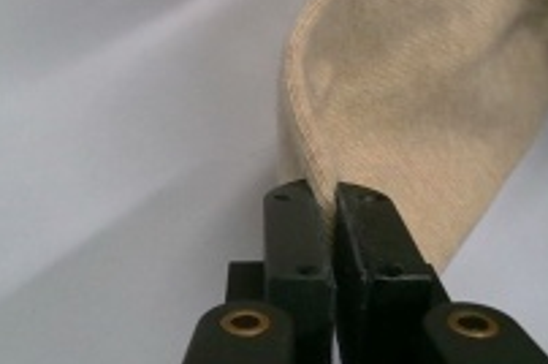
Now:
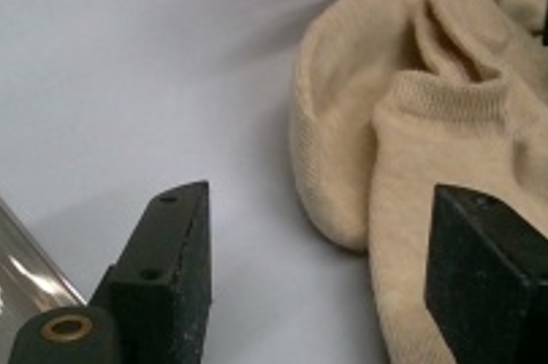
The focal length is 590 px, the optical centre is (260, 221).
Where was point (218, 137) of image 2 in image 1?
[70, 143]
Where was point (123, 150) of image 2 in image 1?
out of view
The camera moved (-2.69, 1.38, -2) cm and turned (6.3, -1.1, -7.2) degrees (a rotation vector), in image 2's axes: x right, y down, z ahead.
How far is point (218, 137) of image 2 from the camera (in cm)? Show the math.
In image 1: (70, 143)
Lens distortion: small
Without the rotation = (70, 143) rotated by (-6.3, 1.1, 7.2) degrees = (91, 186)
Parallax in x = 91 − 218 = -127 px
Pixels from centre = 91 − 260 = -169 px
Depth = (focal length × move right − pixels from centre × move ahead) / parallax = (590 × (-2.69) − (-169) × (-2)) / (-127) = (-1587.1 − 338) / (-127) = -1925.1 / (-127) = 15.2 cm
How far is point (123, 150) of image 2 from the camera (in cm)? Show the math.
In image 1: out of view, so can't triangulate
Estimated depth ≈ 13.9 cm
